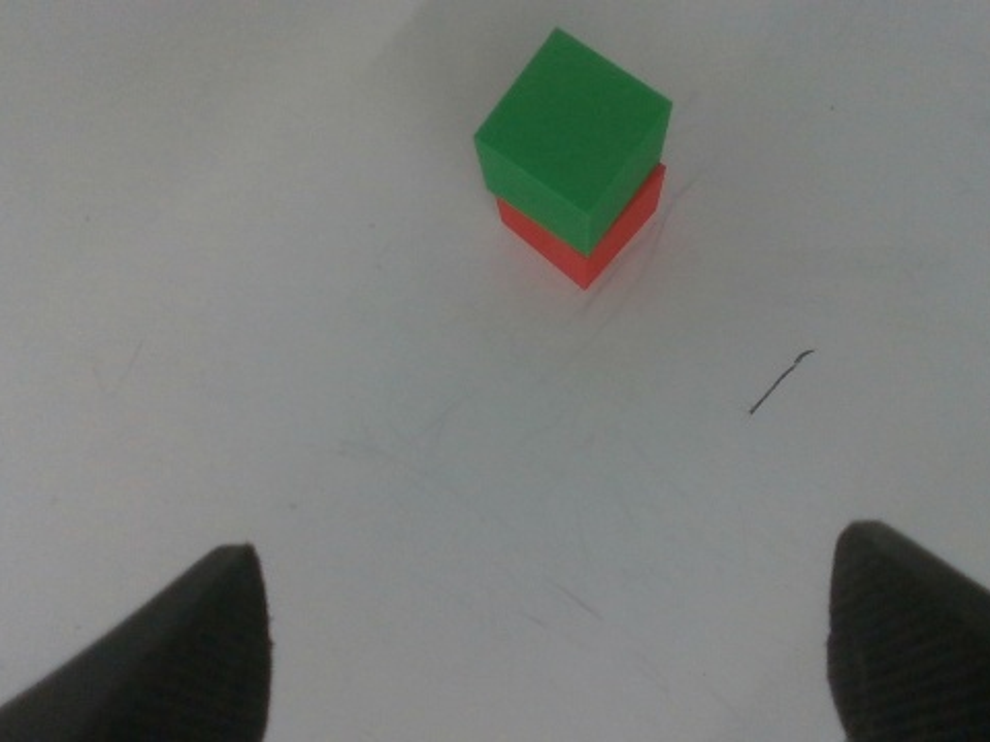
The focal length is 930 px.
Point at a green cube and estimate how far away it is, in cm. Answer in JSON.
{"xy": [572, 132], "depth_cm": 31.1}
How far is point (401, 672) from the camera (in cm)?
38.9
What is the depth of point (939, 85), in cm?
41.5
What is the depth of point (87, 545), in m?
0.41
